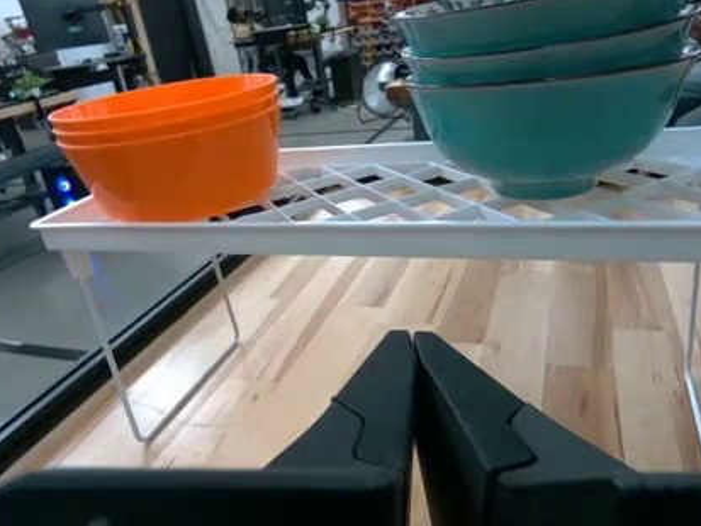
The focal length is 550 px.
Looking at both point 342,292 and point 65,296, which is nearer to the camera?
point 342,292

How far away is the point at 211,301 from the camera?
0.525 m

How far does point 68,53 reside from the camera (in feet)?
11.632

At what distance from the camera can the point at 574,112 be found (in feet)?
0.653

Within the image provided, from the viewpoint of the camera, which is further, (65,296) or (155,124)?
(65,296)

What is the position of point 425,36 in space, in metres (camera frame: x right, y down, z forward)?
(0.030, -0.089, 0.216)

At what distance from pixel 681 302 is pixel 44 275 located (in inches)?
130.64

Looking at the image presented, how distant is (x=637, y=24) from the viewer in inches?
7.37

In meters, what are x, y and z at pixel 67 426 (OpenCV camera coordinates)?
(-0.194, 0.112, 0.379)

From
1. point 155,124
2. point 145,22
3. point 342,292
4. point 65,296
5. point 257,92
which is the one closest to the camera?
point 155,124

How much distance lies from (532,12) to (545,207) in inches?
3.07

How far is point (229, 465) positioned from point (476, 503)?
0.285 meters

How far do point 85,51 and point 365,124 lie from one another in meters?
1.978

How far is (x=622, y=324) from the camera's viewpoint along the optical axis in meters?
0.391

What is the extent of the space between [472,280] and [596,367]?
0.152 metres

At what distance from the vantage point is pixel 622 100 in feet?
0.644

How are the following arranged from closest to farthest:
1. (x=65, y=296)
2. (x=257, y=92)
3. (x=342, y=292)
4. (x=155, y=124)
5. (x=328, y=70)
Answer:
1. (x=155, y=124)
2. (x=257, y=92)
3. (x=342, y=292)
4. (x=65, y=296)
5. (x=328, y=70)

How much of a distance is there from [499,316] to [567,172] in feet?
0.743

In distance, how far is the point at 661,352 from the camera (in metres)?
0.356

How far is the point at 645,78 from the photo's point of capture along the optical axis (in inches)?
7.56

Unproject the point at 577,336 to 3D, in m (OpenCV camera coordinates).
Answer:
(0.162, 0.053, 0.386)

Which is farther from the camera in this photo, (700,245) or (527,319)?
(527,319)

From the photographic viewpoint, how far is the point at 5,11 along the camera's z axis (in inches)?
137.70
